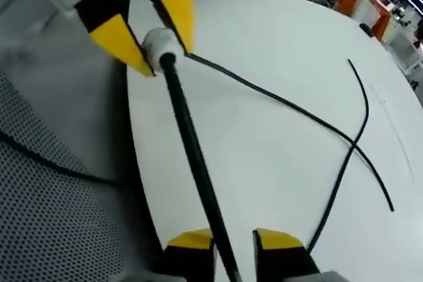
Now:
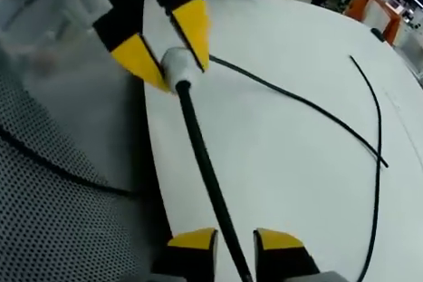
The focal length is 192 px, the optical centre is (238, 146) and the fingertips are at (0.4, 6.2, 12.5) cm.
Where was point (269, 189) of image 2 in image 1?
[252, 184]
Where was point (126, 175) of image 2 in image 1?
[109, 165]
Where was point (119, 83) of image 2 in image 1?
[102, 77]
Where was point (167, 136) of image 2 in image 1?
[148, 125]
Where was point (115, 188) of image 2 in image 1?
[98, 178]
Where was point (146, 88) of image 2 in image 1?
[128, 74]
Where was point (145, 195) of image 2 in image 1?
[127, 183]
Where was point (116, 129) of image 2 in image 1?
[99, 119]
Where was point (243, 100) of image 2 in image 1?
[227, 99]
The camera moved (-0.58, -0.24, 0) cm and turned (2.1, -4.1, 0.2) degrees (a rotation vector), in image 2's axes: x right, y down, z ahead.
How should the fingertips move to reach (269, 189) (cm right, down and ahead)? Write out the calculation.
Match in image 1: (252, 184)
Lens distortion: small
Corrected for the turn = (252, 184) rotated by (-2.1, 4.1, -0.2) degrees = (266, 192)
Disparity in x = 266 - 269 = -3 px, too small to triangulate
Estimated depth ≈ 21.5 cm
Right of the camera ≈ 3.6 cm
Down from the camera ≈ 5.0 cm
Offset = (right, down, depth) - fingertips = (3.6, 5.0, 21.5) - (0.4, 6.2, 12.5) = (3.2, -1.2, 9.0) cm
Between the fingers? no
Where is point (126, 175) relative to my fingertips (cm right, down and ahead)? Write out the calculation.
Match in image 1: (109, 165)
Lens distortion: too large to triangulate
Estimated depth ≈ 18.4 cm
Right of the camera ≈ -12.3 cm
Down from the camera ≈ 3.2 cm
Offset = (right, down, depth) - fingertips = (-12.3, 3.2, 18.4) - (0.4, 6.2, 12.5) = (-12.7, -3.0, 5.9) cm
Between the fingers? no
